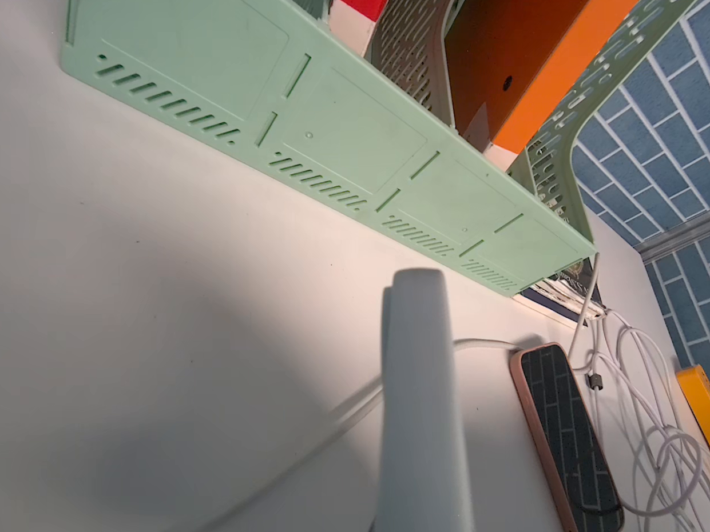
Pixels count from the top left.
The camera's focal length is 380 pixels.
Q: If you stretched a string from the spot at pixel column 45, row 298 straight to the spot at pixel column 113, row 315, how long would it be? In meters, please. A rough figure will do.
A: Around 0.02 m.
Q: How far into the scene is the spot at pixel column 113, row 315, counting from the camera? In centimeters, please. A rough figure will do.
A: Around 17 cm.
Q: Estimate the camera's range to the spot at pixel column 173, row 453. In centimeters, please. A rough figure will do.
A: Around 16 cm.
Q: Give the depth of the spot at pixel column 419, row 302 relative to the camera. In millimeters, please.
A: Around 85 mm.
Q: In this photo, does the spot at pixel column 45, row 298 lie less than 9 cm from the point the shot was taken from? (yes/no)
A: No.
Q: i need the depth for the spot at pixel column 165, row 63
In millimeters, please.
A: Around 186 mm.
